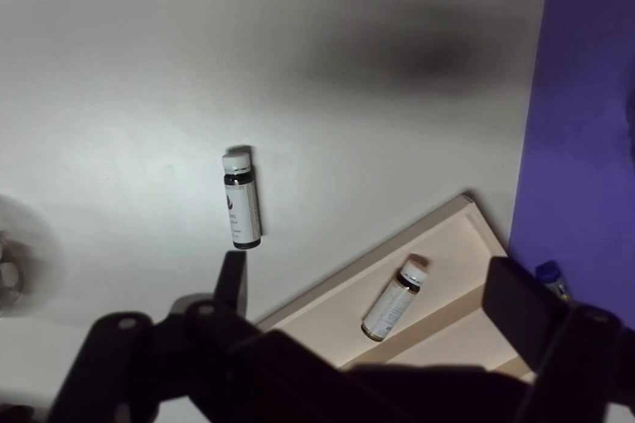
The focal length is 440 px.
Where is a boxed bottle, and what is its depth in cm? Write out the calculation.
Pixel: (391, 305)
Edges: (368, 337), (423, 259)
Apparent size = sqrt((423 - 368)^2 + (337 - 259)^2) = 95 px
Actual size: about 8.5 cm
Depth = focal length * actual size / apparent size = 440 * 8.5 / 95 = 39.4 cm
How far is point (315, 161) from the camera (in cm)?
36.7
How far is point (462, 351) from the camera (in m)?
0.422
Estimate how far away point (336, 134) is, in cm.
35.9
